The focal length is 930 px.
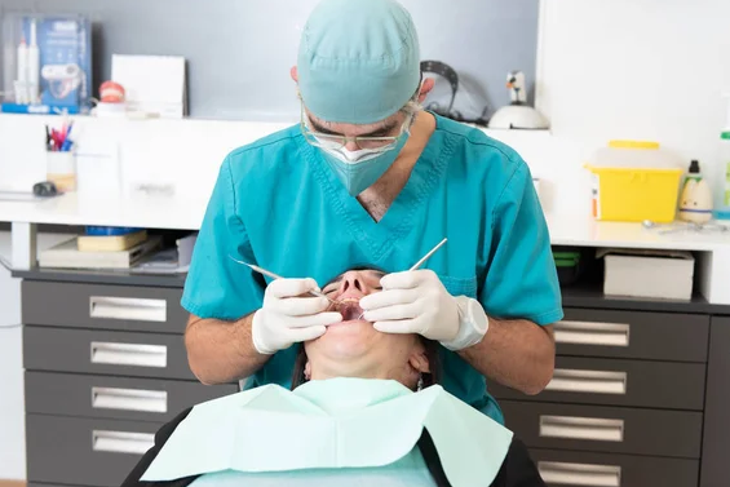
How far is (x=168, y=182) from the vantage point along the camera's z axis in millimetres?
2652

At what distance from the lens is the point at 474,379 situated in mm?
1520

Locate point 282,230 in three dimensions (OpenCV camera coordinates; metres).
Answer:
(-0.13, -0.02, 1.51)

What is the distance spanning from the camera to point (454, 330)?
1.34 m

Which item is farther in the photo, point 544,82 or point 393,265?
point 544,82

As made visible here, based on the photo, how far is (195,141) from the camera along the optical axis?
2620 mm

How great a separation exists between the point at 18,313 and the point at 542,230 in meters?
1.86

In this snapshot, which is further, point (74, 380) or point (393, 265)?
point (74, 380)

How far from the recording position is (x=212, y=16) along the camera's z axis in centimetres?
268

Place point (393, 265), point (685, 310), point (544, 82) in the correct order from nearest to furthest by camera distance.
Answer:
point (393, 265), point (685, 310), point (544, 82)

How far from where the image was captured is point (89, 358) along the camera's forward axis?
2.22 m

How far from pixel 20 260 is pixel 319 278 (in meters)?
1.05

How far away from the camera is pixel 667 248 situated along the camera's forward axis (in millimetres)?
2151

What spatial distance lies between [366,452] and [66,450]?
128 cm

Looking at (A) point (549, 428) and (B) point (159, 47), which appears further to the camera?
(B) point (159, 47)

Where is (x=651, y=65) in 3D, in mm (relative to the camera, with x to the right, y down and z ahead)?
(769, -478, 2491)

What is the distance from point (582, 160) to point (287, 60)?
34.5 inches

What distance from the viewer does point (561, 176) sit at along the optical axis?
2.53 meters

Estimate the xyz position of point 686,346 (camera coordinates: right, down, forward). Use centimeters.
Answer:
(73, 23, 210)

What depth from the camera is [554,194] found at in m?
2.54

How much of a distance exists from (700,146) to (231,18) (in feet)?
4.45

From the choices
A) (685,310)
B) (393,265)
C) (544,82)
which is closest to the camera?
(393,265)

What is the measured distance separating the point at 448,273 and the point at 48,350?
1.19m
